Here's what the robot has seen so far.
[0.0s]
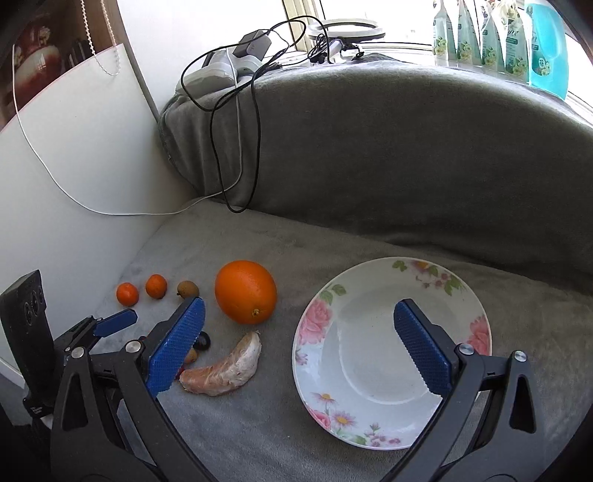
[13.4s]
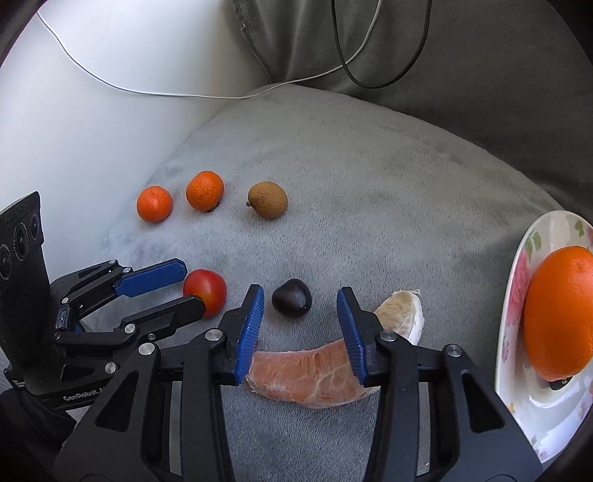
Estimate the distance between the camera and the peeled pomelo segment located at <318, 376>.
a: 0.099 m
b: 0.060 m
a
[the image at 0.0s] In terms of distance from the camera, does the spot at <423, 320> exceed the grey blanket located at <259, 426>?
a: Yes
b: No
b
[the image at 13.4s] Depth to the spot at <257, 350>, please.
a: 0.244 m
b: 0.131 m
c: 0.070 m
b
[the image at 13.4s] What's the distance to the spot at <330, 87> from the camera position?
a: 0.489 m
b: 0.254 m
b
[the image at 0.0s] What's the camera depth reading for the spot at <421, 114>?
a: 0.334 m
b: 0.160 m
b
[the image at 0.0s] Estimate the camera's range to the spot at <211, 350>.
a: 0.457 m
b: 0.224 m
b
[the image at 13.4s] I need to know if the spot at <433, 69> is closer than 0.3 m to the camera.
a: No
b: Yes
b
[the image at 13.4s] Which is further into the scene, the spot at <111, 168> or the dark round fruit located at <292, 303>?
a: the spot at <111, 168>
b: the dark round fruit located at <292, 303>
a
